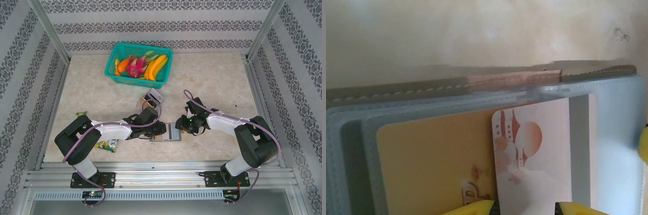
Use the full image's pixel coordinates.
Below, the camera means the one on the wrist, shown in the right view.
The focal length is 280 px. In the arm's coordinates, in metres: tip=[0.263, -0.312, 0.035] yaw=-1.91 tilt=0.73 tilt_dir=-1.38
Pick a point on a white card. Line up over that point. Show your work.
White card: pixel (533, 160)
Going straight down, the gripper lands at: (515, 206)
Error right in the picture ≈ 0.007 m
Error up in the picture ≈ 0.016 m
Picture right, in the arm's axes = (cos(yaw), sin(yaw)) = (cos(-1.91), sin(-1.91)) = (-0.333, -0.943)
Picture up, in the arm's axes = (-sin(yaw), cos(yaw)) = (0.943, -0.333)
Move = error right · picture right + error up · picture up = 0.007 · (-0.333, -0.943) + 0.016 · (0.943, -0.333) = (0.013, -0.012) m
New position = tip + move = (0.263, -0.312) + (0.013, -0.012) = (0.276, -0.324) m
Distance to move = √(0.013² + (-0.012)²) = 0.018 m
Lined up to begin with (within 0.02 m)? 0.018 < 0.02, so yes
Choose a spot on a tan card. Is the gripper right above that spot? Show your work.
Tan card: pixel (432, 167)
Going straight down, the gripper lands at: (515, 206)
Error right in the picture ≈ -0.029 m
Error up in the picture ≈ 0.019 m
Picture right, in the arm's axes = (cos(yaw), sin(yaw)) = (cos(-1.91), sin(-1.91)) = (-0.333, -0.943)
Picture up, in the arm's axes = (-sin(yaw), cos(yaw)) = (0.943, -0.333)
Move = error right · picture right + error up · picture up = -0.029 · (-0.333, -0.943) + 0.019 · (0.943, -0.333) = (0.028, 0.021) m
New position = tip + move = (0.263, -0.312) + (0.028, 0.021) = (0.291, -0.291) m
Distance to move = √(0.028² + 0.021²) = 0.035 m
Lined up (within 0.02 m)? 0.035 ≥ 0.02, so no
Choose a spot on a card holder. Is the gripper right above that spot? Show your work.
Card holder: pixel (617, 146)
Going straight down, the gripper lands at: (515, 206)
Error right in the picture ≈ 0.060 m
Error up in the picture ≈ 0.014 m
Picture right, in the arm's axes = (cos(yaw), sin(yaw)) = (cos(-1.91), sin(-1.91)) = (-0.333, -0.943)
Picture up, in the arm's axes = (-sin(yaw), cos(yaw)) = (0.943, -0.333)
Move = error right · picture right + error up · picture up = 0.060 · (-0.333, -0.943) + 0.014 · (0.943, -0.333) = (-0.007, -0.061) m
New position = tip + move = (0.263, -0.312) + (-0.007, -0.061) = (0.256, -0.373) m
Distance to move = √((-0.007)² + (-0.061)²) = 0.061 m
Lined up (within 0.02 m)? 0.061 ≥ 0.02, so no
